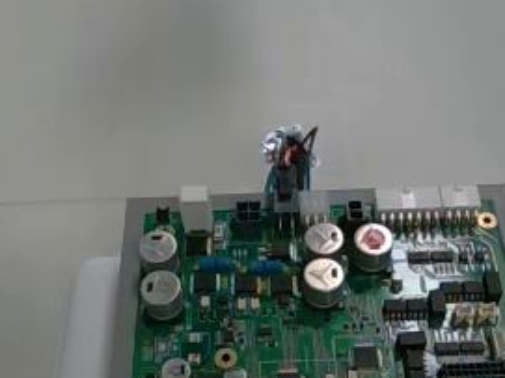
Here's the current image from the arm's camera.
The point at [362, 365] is 14.0 centimeters above the table.
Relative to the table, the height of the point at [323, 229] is 15.7 centimeters.
